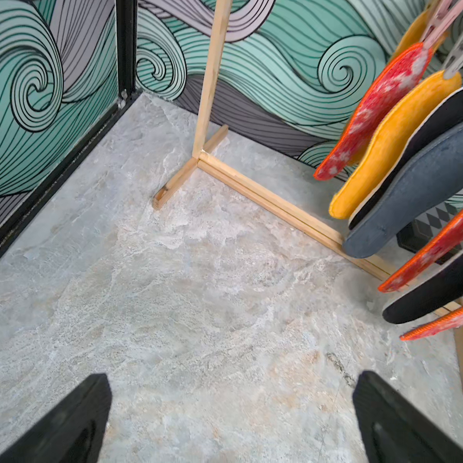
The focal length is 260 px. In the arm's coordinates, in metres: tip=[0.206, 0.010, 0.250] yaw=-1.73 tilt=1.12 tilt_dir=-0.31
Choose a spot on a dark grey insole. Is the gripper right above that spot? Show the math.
Dark grey insole: pixel (457, 155)
Spot straight below the gripper: (164, 419)
Error right in the picture ≈ 0.283 m
Error up in the picture ≈ 0.236 m
Picture right, in the arm's axes = (cos(yaw), sin(yaw)) = (cos(-1.73), sin(-1.73)) = (-0.159, -0.987)
Picture up, in the arm's axes = (-sin(yaw), cos(yaw)) = (0.987, -0.159)
Move = error right × picture right + error up × picture up = 0.283 × (-0.159, -0.987) + 0.236 × (0.987, -0.159) = (0.188, -0.317) m
Target = tip + move = (0.206, 0.010) + (0.188, -0.317) = (0.394, -0.307) m
Length of the move = √(0.188² + (-0.317)²) = 0.369 m
Lined up (within 0.02 m)? 0.369 ≥ 0.02, so no
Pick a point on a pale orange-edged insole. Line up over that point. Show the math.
Pale orange-edged insole: pixel (401, 122)
Spot straight below the gripper: (164, 419)
Error right in the picture ≈ 0.243 m
Error up in the picture ≈ 0.298 m
Picture right, in the arm's axes = (cos(yaw), sin(yaw)) = (cos(-1.73), sin(-1.73)) = (-0.159, -0.987)
Picture up, in the arm's axes = (-sin(yaw), cos(yaw)) = (0.987, -0.159)
Move = error right × picture right + error up × picture up = 0.243 × (-0.159, -0.987) + 0.298 × (0.987, -0.159) = (0.255, -0.287) m
Target = tip + move = (0.206, 0.010) + (0.255, -0.287) = (0.461, -0.277) m
Length of the move = √(0.255² + (-0.287)²) = 0.384 m
Already lined up (within 0.02 m)? 0.384 ≥ 0.02, so no
